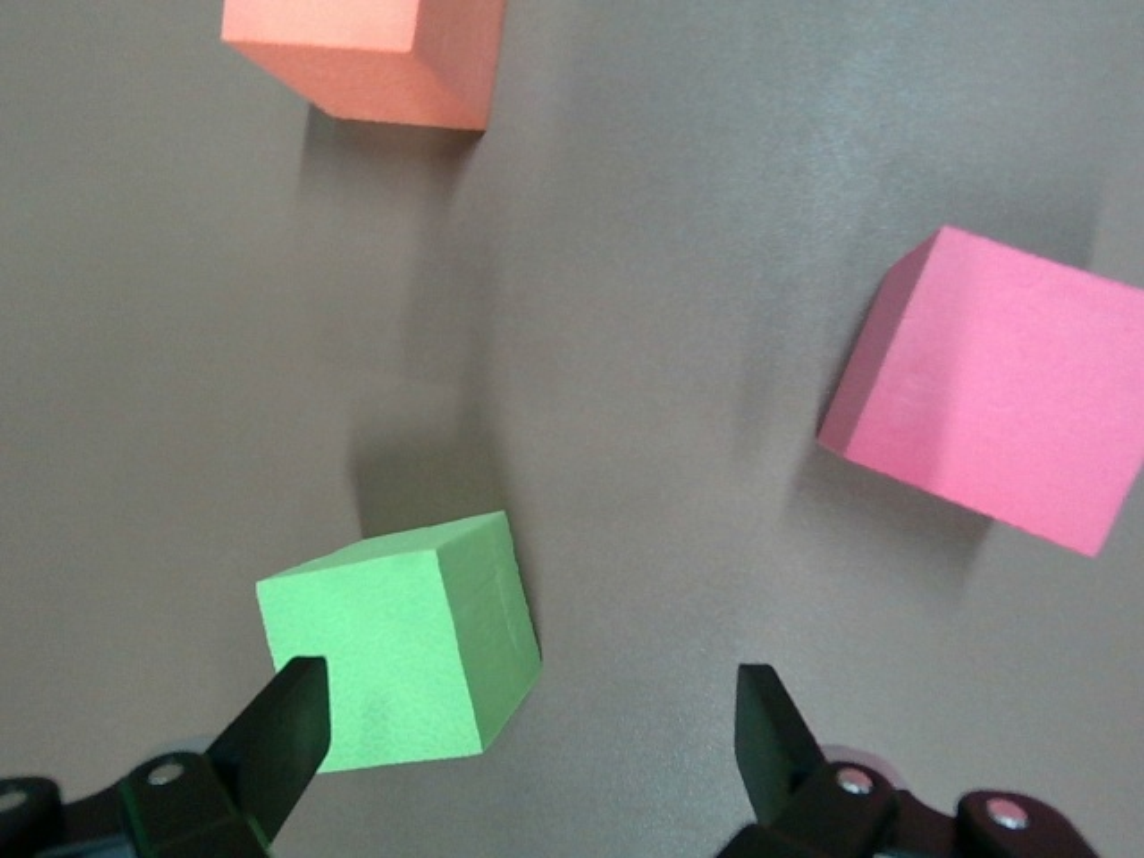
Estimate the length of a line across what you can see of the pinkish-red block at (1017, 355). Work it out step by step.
True span ≈ 5.8 cm
Edge pixels: (959, 502), (1055, 263)
Span in pixels = sqrt((1055 - 959)^2 + (502 - 263)^2) = 258 px
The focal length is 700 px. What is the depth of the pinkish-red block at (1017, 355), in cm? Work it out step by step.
Distance from the camera = focal length * true span / span in pixels = 700 * 5.8 / 258 = 15.7 cm
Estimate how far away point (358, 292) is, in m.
0.255
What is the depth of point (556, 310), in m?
0.240
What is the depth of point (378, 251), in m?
0.252
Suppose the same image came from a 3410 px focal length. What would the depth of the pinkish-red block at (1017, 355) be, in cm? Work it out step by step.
Distance from the camera = focal length * true span / span in pixels = 3410 * 5.8 / 258 = 76.7 cm
